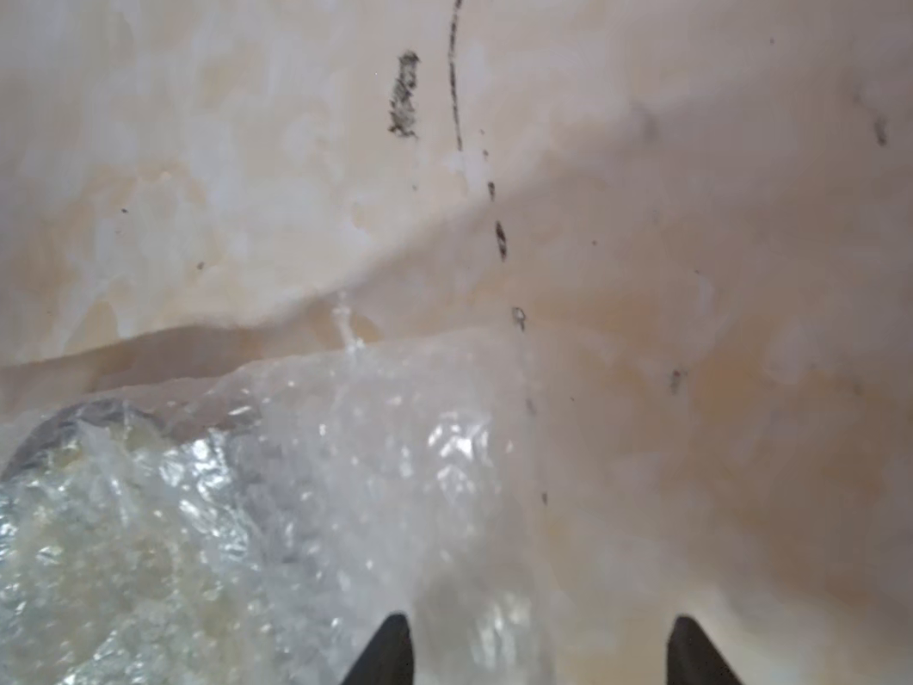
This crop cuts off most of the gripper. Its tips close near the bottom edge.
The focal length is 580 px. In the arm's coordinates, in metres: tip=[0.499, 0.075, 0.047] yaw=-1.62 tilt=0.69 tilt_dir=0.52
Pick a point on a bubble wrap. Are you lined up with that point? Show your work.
Bubble wrap: pixel (163, 663)
Spot straight below the gripper: (590, 593)
Offset right in the image ≈ -0.140 m
Offset up in the image ≈ -0.038 m
Image right, in the arm's axes = (cos(yaw), sin(yaw)) = (cos(-1.62), sin(-1.62)) = (-0.049, -0.999)
Image up, in the arm's axes = (-sin(yaw), cos(yaw)) = (0.999, -0.049)
Move = offset right · image right + offset up · image up = -0.140 · (-0.049, -0.999) + (-0.038) · (0.999, -0.049) = (-0.031, 0.142) m
New position = tip + move = (0.499, 0.075) + (-0.031, 0.142) = (0.468, 0.217) m
Distance to move = √((-0.031)² + 0.142²) = 0.145 m
Lined up (within 0.02 m)? 0.145 ≥ 0.02, so no
